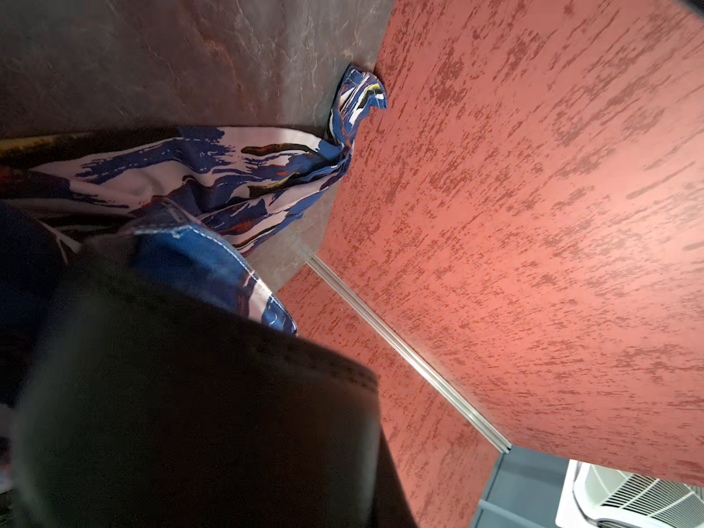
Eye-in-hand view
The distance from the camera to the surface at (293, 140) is 15.7 in.
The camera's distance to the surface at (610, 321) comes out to 19.0 in.
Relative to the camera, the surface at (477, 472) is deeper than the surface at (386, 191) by 14.4 in.
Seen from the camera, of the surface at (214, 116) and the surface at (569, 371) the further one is the surface at (569, 371).
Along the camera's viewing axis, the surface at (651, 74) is 11.5 in out.
